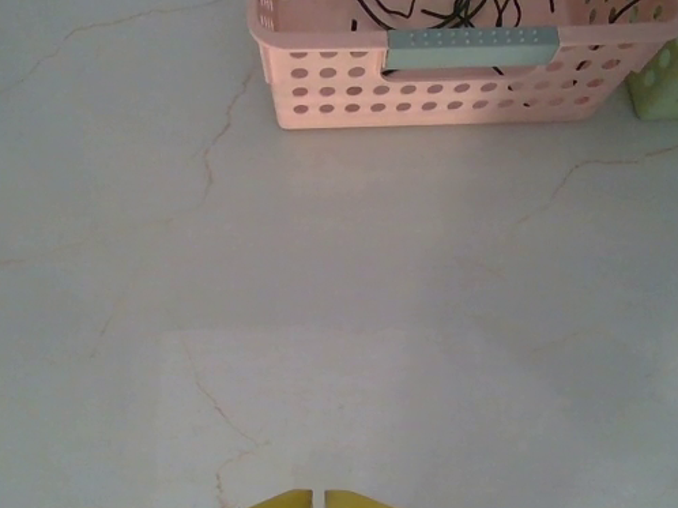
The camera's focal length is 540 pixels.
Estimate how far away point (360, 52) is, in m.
0.254
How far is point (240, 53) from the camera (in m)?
0.344
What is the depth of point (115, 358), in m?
0.291
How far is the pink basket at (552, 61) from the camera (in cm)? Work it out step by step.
Real size ≈ 19.4 cm
Edge pixels: (263, 61), (646, 61)
Size in pixels = 646 − 263 = 383 px
Depth = focal length × real size / size in pixels = 540 × 19.4 / 383 = 27.4 cm
